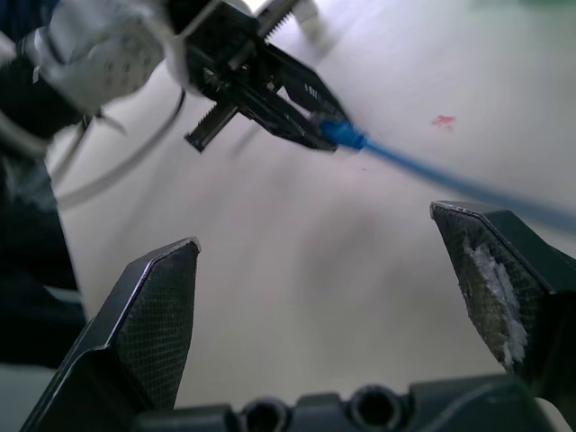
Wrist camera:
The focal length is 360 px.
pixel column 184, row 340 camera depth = 0.084m
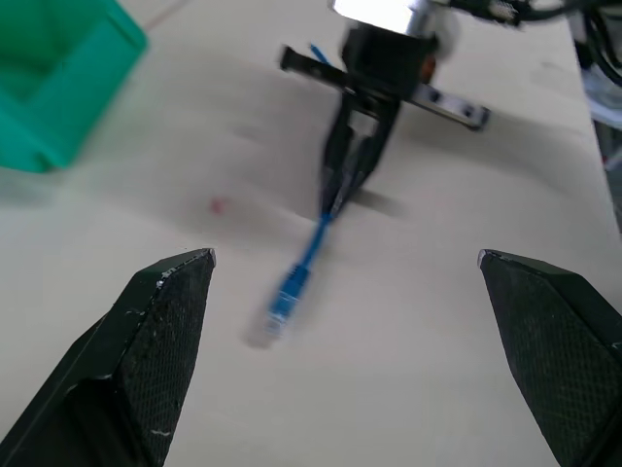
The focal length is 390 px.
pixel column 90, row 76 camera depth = 0.216m
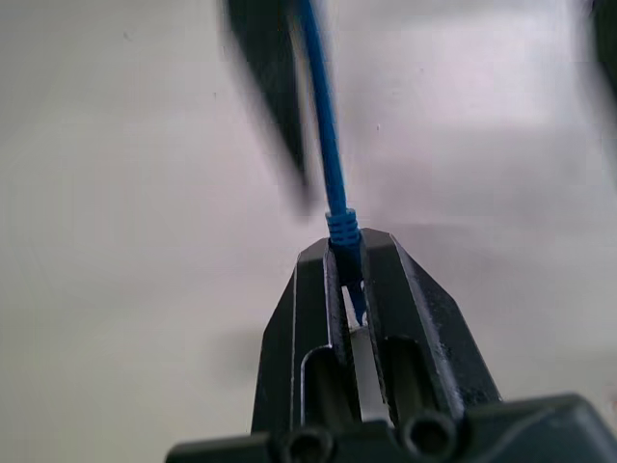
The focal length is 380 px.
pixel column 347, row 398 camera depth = 0.064m
